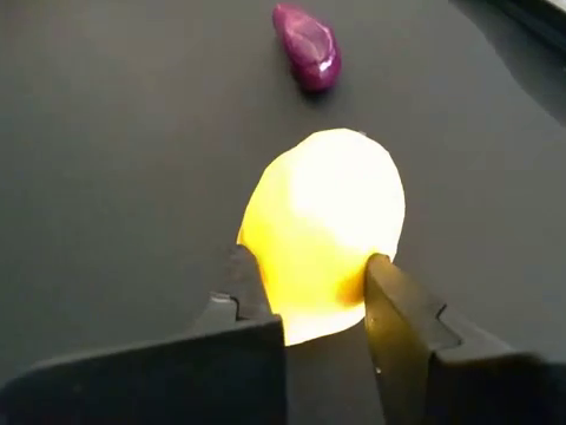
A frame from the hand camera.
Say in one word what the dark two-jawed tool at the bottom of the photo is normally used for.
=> Grasping
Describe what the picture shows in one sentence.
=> A dark gripper is closing around a brightly lit yellow object on a dark grey surface, with a shiny purple object lying beyond it.
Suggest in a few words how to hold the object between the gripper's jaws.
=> Grip gently, without squeezing hard
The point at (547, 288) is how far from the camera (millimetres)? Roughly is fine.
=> 130 millimetres
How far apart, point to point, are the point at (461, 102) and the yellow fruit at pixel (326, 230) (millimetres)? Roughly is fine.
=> 113 millimetres
